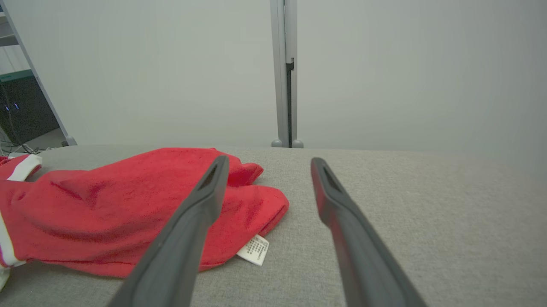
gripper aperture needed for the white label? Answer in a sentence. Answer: Width-wise, the white label comes in at 2.2 cm.
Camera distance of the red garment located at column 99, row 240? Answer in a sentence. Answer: Along the camera's viewing axis, the red garment located at column 99, row 240 is 19.3 cm out.
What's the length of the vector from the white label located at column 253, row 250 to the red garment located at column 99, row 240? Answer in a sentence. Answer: The vector from the white label located at column 253, row 250 to the red garment located at column 99, row 240 has a length of 14.8 cm.
